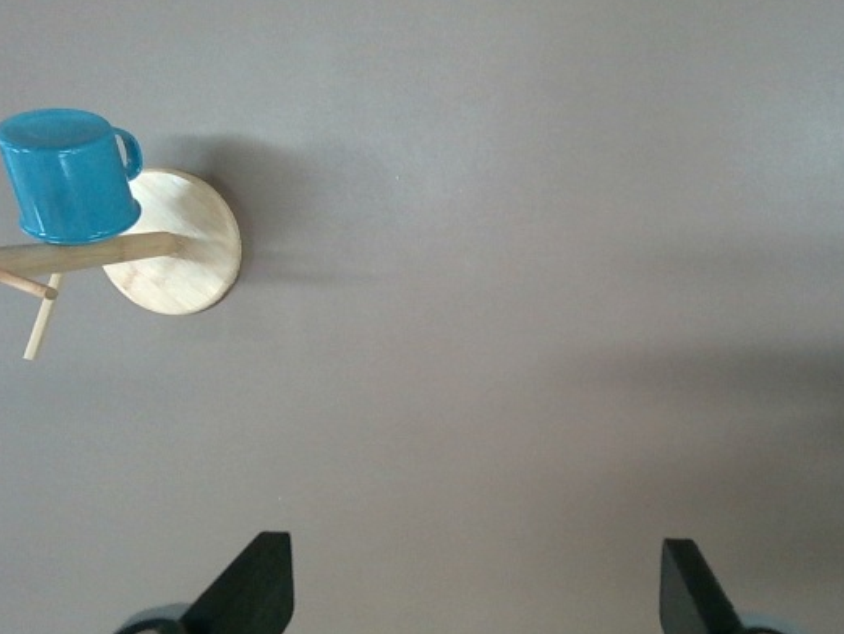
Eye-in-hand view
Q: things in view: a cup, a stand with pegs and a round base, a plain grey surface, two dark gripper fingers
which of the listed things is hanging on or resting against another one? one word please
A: cup
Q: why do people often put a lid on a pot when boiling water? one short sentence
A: it traps the heat so the water boils faster.
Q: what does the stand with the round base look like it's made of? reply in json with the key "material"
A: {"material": "wood"}
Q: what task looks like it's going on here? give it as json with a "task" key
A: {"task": "probably hanging a mug on a rack or taking it off"}
Q: Which way is the teal mug at (60, 175) from the hand, and how far along each of the hand's axes in cm?
A: Left by 29.1cm; up by 14.6cm; forward by 26.0cm.
